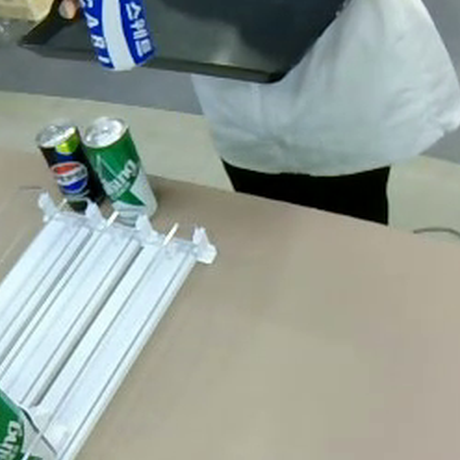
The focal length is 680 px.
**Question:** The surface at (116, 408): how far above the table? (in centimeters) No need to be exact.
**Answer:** Approximately 0 cm.

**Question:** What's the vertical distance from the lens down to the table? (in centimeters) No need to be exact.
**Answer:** Approximately 56 cm.

